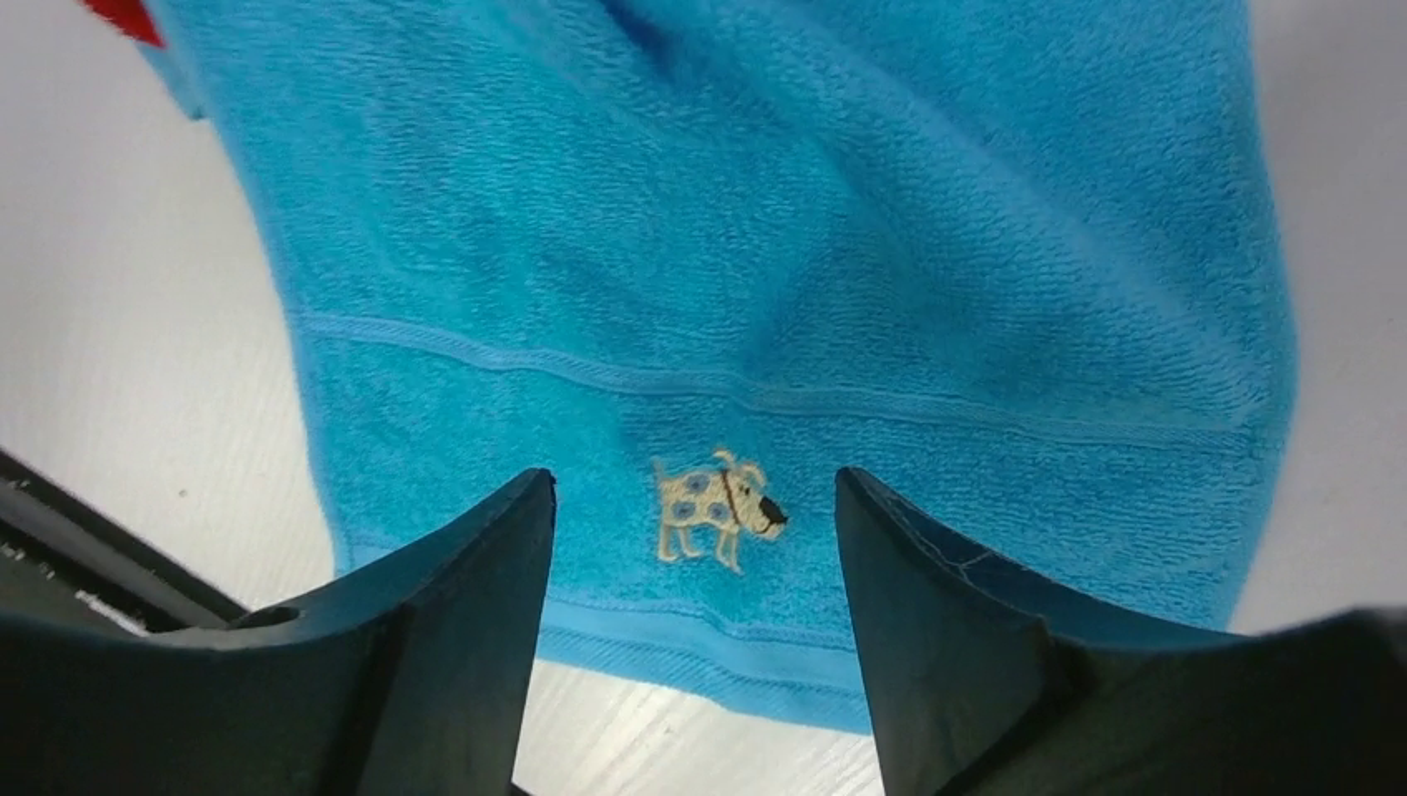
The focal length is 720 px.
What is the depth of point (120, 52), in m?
0.180
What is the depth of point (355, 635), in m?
0.066
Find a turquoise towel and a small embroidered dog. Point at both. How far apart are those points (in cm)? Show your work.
Turquoise towel: at (747, 249), depth ≈ 15.9 cm
Small embroidered dog: at (717, 511), depth ≈ 18.7 cm
Difference in the image plane ≈ 6.3 cm
Depth difference = 18.7 - 15.9 = 2.8 cm
Distance = √(difference in the image plane² + depth difference²) = √(6.3² + 2.8²) = 6.9 cm
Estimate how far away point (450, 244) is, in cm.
17.7
